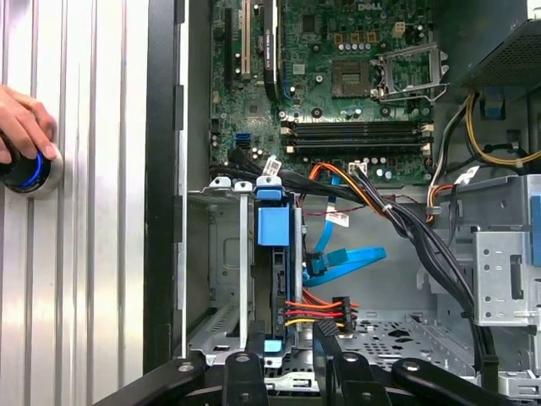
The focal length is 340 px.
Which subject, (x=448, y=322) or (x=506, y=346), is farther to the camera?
(x=448, y=322)

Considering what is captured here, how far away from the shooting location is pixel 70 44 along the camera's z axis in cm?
42.2

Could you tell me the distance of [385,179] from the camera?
364mm

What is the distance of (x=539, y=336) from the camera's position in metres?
0.213

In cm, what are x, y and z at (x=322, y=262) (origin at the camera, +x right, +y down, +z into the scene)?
(4.3, 4.4, 26.7)

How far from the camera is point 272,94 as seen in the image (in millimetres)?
336

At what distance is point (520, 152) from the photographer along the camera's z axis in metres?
0.362

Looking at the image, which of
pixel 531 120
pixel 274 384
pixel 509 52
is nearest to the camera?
pixel 274 384

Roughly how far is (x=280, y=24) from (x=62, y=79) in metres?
0.288

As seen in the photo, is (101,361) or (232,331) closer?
(232,331)

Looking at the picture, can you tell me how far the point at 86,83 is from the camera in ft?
1.370

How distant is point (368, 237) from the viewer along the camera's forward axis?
0.381 metres

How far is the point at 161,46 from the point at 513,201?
0.264 meters

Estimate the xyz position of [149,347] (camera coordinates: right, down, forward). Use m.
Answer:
(-0.077, 0.091, 0.216)

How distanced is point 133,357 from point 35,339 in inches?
4.95

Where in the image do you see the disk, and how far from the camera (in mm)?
(273,226), 231 mm

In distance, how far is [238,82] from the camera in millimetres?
382

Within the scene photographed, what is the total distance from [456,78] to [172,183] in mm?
288
